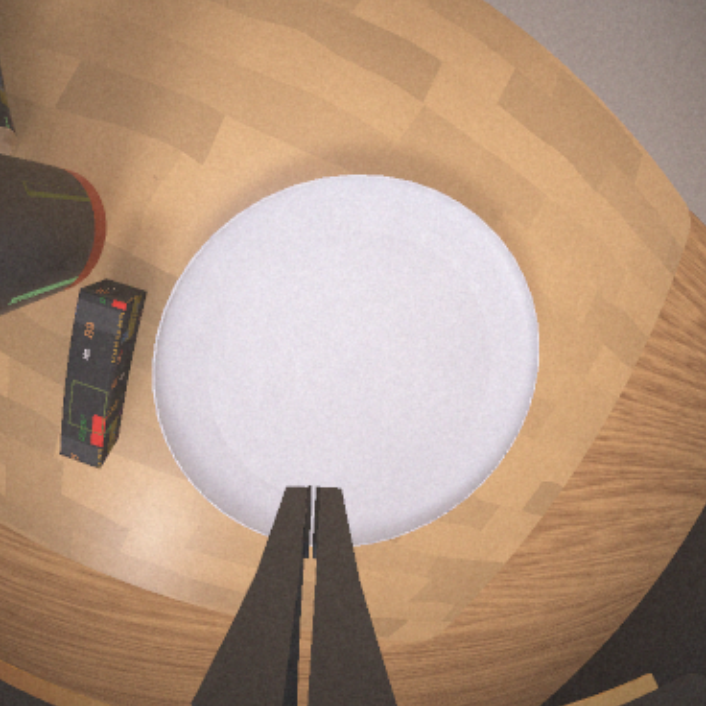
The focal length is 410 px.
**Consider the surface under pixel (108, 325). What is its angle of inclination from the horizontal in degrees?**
1°

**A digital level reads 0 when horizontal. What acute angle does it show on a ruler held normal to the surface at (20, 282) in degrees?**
0°

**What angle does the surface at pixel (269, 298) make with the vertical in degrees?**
90°

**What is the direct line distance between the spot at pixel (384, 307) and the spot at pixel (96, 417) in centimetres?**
15 cm

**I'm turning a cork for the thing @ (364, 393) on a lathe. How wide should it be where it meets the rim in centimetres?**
21 cm

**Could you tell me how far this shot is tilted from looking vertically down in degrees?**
21°

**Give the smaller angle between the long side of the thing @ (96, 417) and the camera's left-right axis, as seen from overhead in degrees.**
69°

